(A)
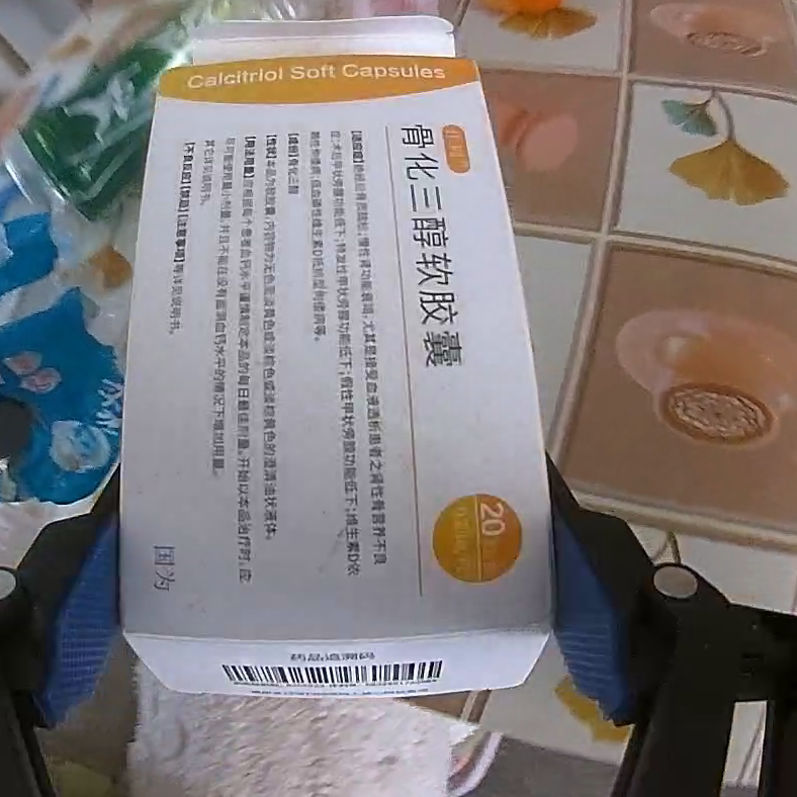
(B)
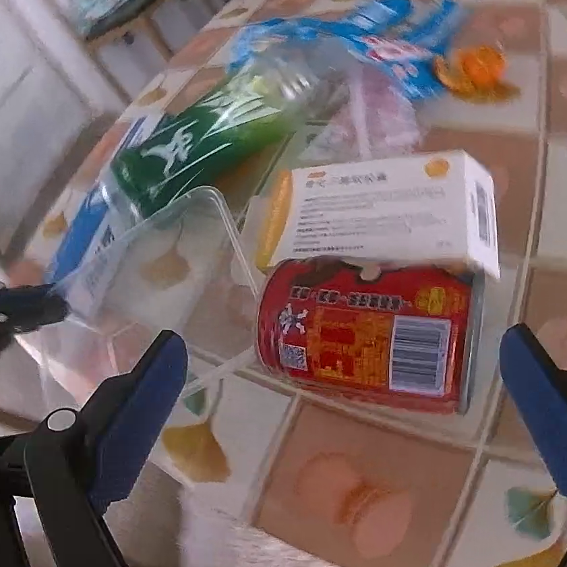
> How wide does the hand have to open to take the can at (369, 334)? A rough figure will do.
5 cm
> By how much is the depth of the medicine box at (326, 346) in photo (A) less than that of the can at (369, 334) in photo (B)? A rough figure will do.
4 cm
